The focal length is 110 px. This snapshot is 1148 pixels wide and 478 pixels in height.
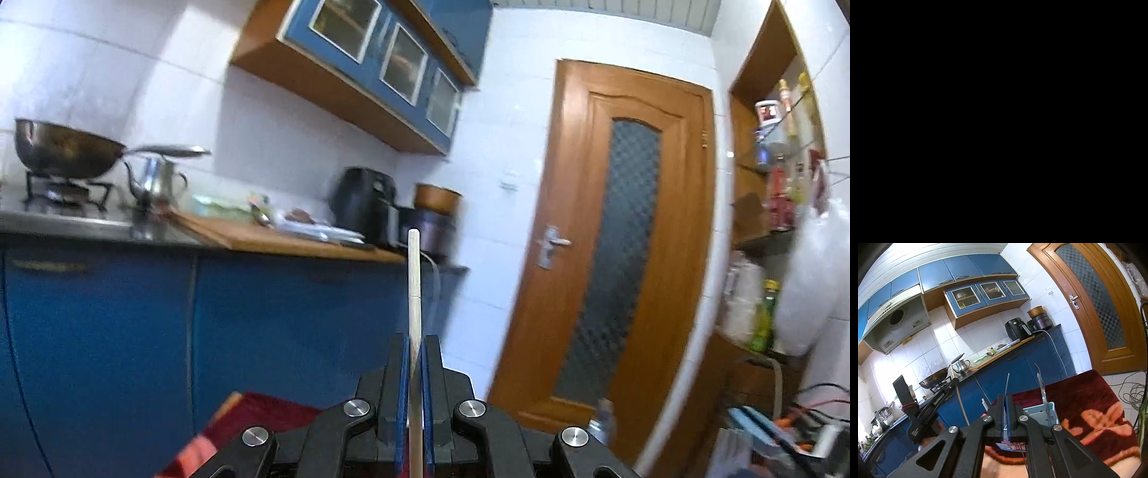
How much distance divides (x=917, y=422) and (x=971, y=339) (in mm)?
1268

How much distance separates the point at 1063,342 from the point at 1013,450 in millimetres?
1417

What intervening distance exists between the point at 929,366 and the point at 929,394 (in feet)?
1.04

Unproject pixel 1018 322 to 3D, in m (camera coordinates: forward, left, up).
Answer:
(1.194, -0.169, 0.528)

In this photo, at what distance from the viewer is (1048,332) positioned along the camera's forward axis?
3.780 feet

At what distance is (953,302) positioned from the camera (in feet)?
2.97

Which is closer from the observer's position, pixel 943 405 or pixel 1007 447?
pixel 1007 447

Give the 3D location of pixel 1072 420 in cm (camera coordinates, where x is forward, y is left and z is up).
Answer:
(24.1, -19.4, -14.4)

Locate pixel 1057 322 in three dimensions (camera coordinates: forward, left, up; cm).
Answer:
(128.4, -72.2, 62.6)

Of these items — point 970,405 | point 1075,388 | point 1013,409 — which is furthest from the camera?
point 970,405

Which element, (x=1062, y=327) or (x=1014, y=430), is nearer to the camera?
(x=1014, y=430)

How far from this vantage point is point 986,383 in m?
0.82

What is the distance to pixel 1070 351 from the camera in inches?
52.92

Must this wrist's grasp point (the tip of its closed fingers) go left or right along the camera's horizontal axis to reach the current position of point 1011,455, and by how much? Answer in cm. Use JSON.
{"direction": "right", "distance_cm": 2.1}

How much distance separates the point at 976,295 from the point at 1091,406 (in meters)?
1.33

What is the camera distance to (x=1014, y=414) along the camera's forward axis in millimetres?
82

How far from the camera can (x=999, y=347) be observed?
3.786 feet

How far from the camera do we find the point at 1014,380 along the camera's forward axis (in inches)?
36.46

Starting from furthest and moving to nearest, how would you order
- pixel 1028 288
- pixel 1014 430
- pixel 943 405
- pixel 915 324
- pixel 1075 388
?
pixel 1028 288, pixel 915 324, pixel 943 405, pixel 1075 388, pixel 1014 430

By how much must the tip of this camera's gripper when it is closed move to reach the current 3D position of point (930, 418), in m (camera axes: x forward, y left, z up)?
(0.008, 0.119, -0.044)

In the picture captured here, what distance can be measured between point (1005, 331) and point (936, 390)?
44.73 inches

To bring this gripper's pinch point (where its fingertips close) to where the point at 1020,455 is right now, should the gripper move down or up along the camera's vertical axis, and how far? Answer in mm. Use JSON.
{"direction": "down", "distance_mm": 192}

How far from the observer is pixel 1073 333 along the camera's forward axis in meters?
1.17

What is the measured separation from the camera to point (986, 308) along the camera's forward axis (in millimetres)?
1098

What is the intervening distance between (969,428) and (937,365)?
1257mm

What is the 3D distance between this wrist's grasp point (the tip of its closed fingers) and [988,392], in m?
0.72

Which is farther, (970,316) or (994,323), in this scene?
(994,323)
